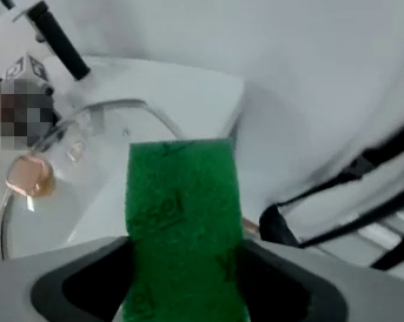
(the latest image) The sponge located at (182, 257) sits 3.9 inches from the camera.
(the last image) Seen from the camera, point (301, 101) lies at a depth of 7.7 inches.
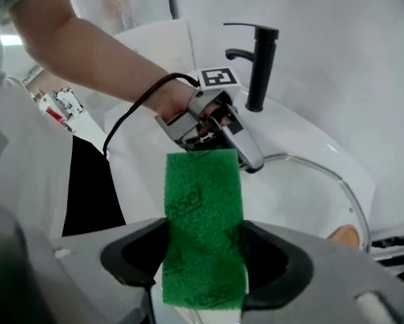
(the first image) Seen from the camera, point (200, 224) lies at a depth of 4.1 inches.
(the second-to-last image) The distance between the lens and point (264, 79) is 7.9 inches.
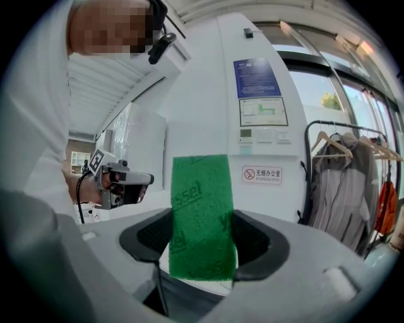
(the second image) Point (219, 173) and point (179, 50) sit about 23.4 inches from each other.
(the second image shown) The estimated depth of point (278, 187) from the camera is 6.7 inches.
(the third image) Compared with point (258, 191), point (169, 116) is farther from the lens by 14.4 inches.
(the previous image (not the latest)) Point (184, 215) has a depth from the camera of 3.9 inches.
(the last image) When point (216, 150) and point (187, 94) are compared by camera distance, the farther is point (187, 94).
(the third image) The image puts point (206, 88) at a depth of 28.8 inches.
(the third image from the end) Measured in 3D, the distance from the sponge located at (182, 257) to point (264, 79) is 8.2 inches.
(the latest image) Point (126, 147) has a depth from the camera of 21.2 inches.
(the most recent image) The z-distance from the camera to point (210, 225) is 3.3 inches.
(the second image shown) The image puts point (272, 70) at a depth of 9.0 inches.
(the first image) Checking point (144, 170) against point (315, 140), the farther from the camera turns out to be point (315, 140).
